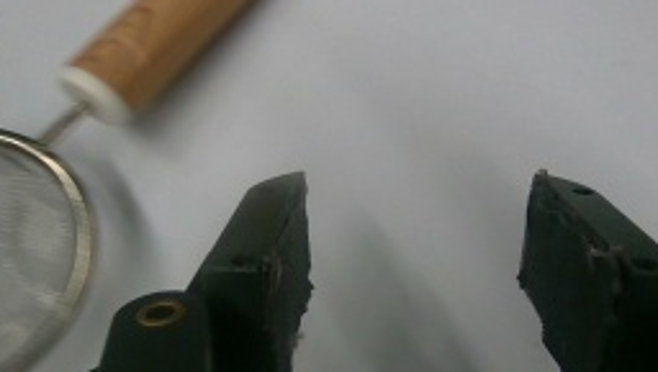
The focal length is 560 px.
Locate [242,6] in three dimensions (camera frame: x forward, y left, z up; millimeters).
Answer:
(192, 29, 61)

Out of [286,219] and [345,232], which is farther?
[345,232]

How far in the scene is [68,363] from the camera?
0.473 ft

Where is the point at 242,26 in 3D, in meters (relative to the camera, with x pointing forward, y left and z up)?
(0.188, 0.028, 0.053)

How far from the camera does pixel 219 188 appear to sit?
0.162 metres

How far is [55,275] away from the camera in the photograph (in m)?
0.154

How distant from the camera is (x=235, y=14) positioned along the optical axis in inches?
7.52

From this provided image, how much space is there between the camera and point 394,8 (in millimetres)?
186

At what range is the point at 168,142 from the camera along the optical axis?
6.72 inches

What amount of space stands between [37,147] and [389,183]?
3.61 inches

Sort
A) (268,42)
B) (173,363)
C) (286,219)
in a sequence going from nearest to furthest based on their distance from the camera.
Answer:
(173,363), (286,219), (268,42)

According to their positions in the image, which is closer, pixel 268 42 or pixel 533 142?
pixel 533 142

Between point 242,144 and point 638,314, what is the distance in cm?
12.2

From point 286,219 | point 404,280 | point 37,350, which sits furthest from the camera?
point 404,280

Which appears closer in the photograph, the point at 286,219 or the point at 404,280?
the point at 286,219

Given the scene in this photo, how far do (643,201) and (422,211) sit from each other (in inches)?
2.40

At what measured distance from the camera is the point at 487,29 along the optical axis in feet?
0.588

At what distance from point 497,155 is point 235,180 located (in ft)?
0.249

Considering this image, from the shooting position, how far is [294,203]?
9.3 centimetres

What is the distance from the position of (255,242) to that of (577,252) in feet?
0.152

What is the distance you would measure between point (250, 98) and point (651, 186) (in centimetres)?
12.0

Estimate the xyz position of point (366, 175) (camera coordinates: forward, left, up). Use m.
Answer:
(0.160, -0.011, 0.003)

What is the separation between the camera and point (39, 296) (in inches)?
5.95
